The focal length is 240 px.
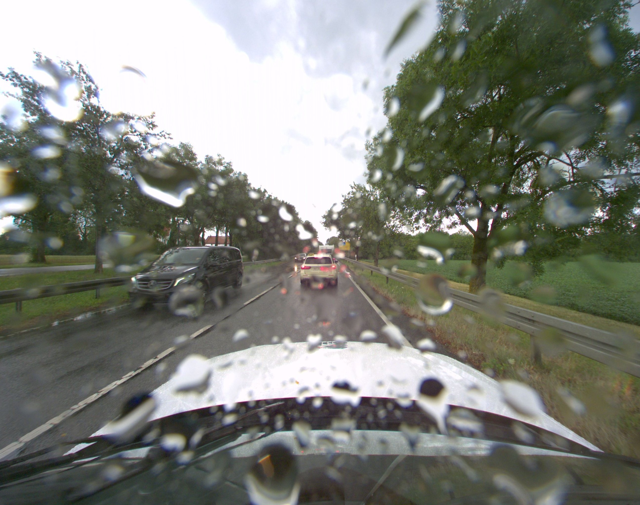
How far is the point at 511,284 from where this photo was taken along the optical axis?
17.9 metres

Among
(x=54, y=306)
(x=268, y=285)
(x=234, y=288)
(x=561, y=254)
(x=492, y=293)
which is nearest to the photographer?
(x=561, y=254)

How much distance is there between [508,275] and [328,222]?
97.9 ft

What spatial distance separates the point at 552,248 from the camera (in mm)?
5089

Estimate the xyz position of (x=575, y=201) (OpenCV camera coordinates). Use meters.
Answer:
(6.02, -1.17, 5.73)

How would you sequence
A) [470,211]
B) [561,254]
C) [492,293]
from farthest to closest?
[492,293]
[470,211]
[561,254]

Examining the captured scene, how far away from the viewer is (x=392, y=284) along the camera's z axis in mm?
10850

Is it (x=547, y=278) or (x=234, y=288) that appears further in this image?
(x=547, y=278)

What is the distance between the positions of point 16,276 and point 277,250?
3073 cm

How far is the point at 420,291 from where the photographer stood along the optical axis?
281 inches

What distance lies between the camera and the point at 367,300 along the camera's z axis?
7.67 meters

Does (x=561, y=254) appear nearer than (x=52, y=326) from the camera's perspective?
Yes

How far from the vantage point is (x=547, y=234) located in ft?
17.5

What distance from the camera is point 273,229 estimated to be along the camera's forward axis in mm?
37011

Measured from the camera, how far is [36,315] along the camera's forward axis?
578cm

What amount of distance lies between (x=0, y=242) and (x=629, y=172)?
86.6 metres

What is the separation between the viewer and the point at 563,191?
525 centimetres

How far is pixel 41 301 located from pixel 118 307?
6.95 ft

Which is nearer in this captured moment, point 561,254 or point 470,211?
point 561,254

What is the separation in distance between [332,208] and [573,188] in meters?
39.5

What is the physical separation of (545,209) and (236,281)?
392 inches

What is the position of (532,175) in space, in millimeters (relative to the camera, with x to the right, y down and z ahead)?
(5489, -1973, 6328)

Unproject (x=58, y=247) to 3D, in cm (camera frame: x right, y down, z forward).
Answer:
(-5852, -84, 5270)
